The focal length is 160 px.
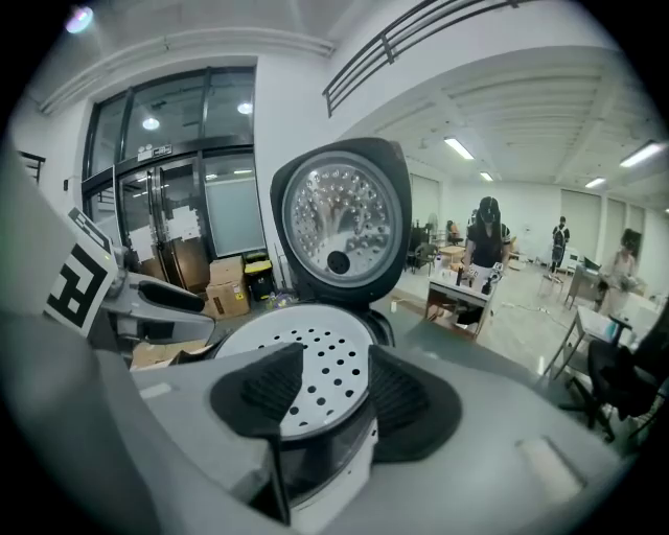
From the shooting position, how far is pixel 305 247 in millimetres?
307

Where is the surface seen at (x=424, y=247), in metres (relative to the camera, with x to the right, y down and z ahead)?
(2.153, -0.515, 3.473)

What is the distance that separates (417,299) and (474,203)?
16.890ft

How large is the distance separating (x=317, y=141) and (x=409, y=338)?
322.1 cm

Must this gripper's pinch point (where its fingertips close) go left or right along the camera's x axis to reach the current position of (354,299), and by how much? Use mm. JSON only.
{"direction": "right", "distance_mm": 42}

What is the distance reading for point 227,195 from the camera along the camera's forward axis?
84.99 inches

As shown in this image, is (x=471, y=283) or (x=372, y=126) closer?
(x=471, y=283)

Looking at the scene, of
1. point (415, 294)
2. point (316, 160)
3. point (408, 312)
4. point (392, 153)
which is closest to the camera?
point (392, 153)

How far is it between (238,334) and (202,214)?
2.854 meters

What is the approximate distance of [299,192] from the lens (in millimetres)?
258

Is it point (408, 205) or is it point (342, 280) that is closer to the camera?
point (408, 205)

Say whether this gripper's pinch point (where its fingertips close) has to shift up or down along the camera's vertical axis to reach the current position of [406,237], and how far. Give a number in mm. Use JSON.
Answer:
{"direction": "up", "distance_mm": 94}

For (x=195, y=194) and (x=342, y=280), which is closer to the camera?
(x=342, y=280)

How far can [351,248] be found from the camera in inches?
10.20

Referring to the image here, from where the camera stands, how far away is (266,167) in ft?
6.869

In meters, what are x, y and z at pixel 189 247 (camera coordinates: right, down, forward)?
(-2.389, -0.349, 2.007)

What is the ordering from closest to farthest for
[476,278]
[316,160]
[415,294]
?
[316,160] < [476,278] < [415,294]

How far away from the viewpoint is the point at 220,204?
2.134 m

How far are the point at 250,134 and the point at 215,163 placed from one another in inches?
30.04

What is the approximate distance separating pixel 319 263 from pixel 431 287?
150.6cm

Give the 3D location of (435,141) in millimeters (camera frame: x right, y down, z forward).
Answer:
(1928, -2460, 2233)

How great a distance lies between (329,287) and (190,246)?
2.941 meters

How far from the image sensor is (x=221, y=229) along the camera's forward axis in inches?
88.16

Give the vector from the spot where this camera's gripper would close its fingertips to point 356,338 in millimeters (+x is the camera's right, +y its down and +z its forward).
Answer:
(30, 24, 57)

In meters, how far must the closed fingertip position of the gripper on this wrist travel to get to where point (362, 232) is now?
0.177

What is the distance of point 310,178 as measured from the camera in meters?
0.236

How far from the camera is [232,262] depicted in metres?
2.145
